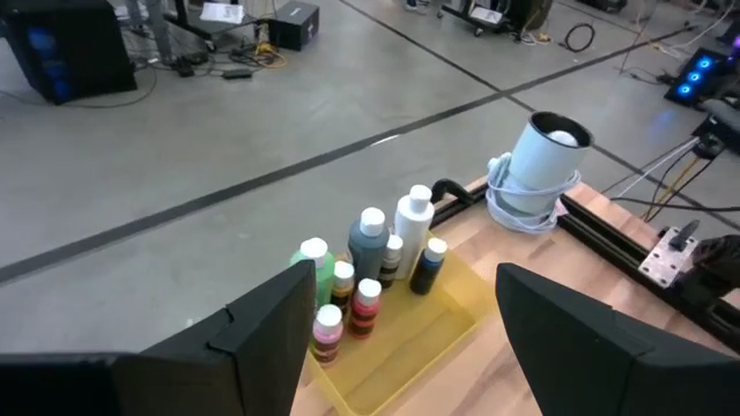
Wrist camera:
Straight-line range from the fingertips to the pink-banded paint bottle at pixel column 327, row 324: twelve inches.
